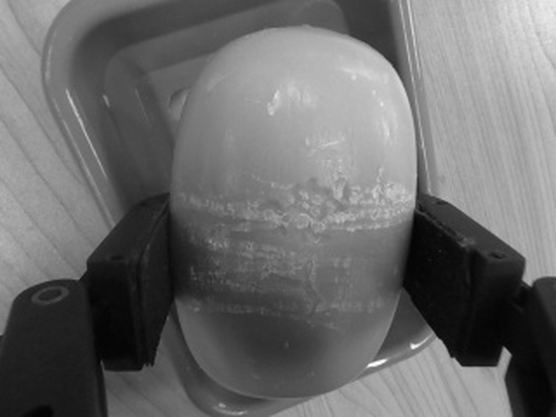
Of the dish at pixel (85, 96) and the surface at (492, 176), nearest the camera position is the dish at pixel (85, 96).
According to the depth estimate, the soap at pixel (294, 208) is 71 mm from the camera.
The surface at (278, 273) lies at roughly 74 mm from the camera.
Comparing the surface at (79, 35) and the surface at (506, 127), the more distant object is the surface at (506, 127).
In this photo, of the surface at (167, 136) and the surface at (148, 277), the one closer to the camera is the surface at (148, 277).
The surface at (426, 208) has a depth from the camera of 87 mm.
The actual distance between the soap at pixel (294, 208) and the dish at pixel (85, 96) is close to 58 mm.
